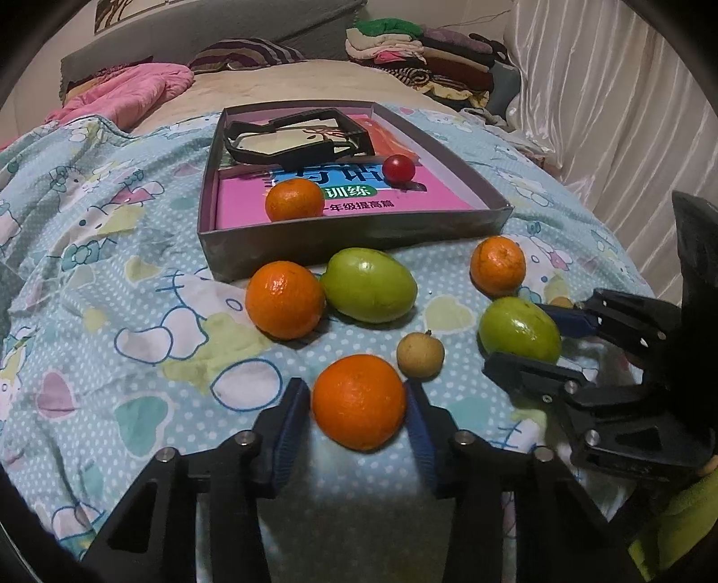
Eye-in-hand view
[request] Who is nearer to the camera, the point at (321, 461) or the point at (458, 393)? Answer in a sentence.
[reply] It looks like the point at (321, 461) is nearer.
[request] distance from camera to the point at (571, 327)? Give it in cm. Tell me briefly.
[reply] Looks like 13.0 centimetres.
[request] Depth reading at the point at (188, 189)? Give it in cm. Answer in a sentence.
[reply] The camera is 18.5 centimetres from the point at (188, 189).
